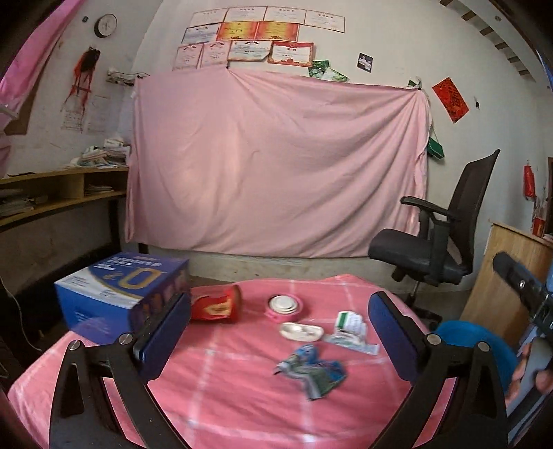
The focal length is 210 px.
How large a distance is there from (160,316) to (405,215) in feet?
4.51

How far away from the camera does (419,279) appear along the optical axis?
706 mm

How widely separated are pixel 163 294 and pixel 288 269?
111.7 centimetres

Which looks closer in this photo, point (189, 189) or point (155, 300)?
point (155, 300)

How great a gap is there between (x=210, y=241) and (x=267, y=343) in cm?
106.2

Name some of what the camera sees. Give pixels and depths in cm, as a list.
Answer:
- red packet [216,305]: 27.7 cm
- white tray [300,331]: 26.3 cm
- blue box [121,294]: 17.7 cm
- black office chair [435,241]: 54.7 cm
- blue-green wrapper [311,372]: 17.9 cm
- round white lid [284,305]: 30.4 cm

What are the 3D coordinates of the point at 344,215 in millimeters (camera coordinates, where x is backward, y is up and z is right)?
(-1159, 106, 382)

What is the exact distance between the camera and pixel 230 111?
1050 millimetres

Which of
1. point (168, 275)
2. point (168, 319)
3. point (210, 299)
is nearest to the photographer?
point (168, 319)

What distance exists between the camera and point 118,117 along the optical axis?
102.3 cm

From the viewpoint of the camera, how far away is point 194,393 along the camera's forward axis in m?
0.15

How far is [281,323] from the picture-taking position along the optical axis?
0.28 metres

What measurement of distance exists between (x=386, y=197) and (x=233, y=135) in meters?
0.95

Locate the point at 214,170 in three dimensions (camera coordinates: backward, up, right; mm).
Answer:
(-1124, 356, -349)

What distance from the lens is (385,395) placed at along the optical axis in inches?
6.18

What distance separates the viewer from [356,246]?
1.21 meters

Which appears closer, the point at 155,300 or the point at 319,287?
the point at 155,300

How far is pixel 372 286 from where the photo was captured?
1.326 ft
